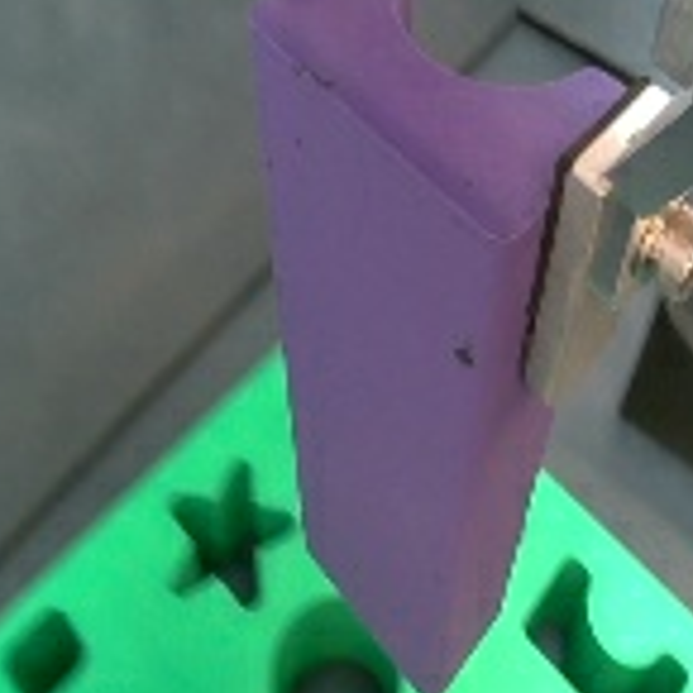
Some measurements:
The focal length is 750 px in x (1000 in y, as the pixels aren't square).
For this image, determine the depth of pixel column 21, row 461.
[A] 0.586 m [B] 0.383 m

[B] 0.383 m

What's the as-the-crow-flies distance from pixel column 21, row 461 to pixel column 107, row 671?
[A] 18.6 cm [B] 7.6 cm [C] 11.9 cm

[C] 11.9 cm

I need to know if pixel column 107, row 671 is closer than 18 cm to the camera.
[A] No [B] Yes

[A] No

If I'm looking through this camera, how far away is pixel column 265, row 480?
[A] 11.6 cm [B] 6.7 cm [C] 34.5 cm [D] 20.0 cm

[C] 34.5 cm

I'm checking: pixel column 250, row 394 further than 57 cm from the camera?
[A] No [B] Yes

[A] No

